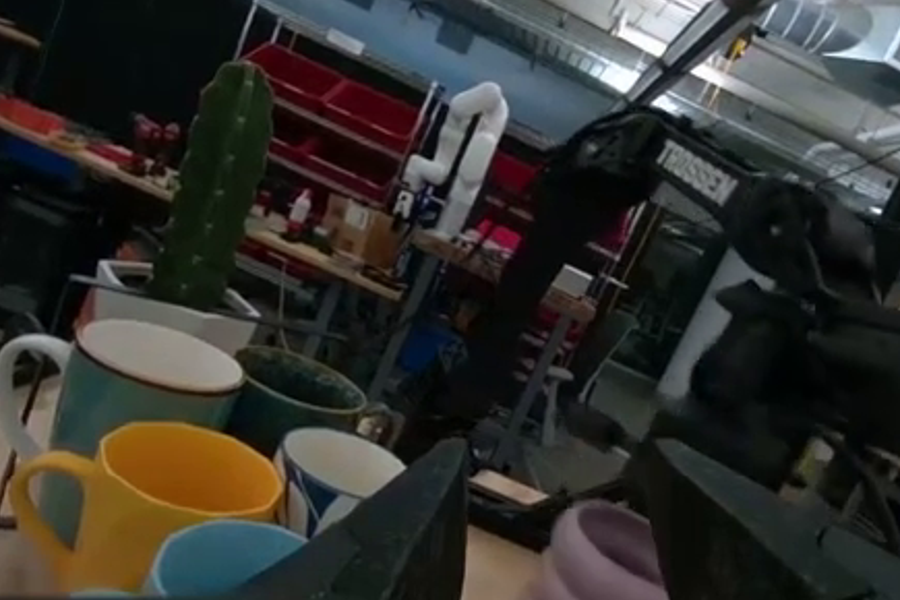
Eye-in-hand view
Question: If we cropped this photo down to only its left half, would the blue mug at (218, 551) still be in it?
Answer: Yes

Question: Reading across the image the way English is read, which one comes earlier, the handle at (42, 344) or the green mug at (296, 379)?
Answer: The handle

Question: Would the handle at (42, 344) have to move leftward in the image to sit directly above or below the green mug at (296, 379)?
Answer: No

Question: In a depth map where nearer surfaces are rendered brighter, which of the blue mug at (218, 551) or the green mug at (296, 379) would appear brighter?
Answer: The blue mug

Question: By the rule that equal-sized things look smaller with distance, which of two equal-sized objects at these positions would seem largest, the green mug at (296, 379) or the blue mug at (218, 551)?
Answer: The blue mug

